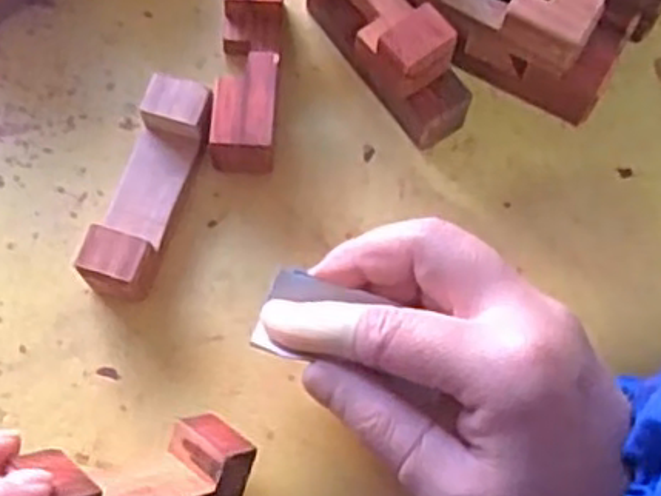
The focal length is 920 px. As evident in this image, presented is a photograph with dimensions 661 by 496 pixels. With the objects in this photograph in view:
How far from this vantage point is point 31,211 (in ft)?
1.076

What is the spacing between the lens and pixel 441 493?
0.855 ft

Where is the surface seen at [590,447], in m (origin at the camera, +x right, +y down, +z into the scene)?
(0.070, 0.054, 0.253)

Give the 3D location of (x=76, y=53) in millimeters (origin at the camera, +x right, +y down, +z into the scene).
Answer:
(-99, -76, 349)

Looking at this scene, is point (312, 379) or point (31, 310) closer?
point (312, 379)

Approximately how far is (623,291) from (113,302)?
176 mm

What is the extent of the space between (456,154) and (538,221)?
0.125ft

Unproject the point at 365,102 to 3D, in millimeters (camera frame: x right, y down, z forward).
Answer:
(13, -55, 344)

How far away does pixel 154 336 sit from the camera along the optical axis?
1.028ft

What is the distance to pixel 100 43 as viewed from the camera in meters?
0.350

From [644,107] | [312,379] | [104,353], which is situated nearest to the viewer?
[312,379]

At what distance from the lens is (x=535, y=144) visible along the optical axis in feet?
1.114

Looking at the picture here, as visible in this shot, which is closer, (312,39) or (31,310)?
(31,310)

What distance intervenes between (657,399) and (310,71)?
0.172m

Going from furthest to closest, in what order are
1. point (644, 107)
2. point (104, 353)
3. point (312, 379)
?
1. point (644, 107)
2. point (104, 353)
3. point (312, 379)

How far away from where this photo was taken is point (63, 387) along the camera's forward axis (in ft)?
1.006

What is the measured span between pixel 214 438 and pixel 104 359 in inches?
2.20

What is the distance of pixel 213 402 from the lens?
30.6 centimetres

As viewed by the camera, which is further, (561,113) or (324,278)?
(561,113)

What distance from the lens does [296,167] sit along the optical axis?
13.14 inches

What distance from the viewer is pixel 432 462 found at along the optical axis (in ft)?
0.864

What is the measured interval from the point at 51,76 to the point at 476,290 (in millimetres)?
185

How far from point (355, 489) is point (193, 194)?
0.381 ft
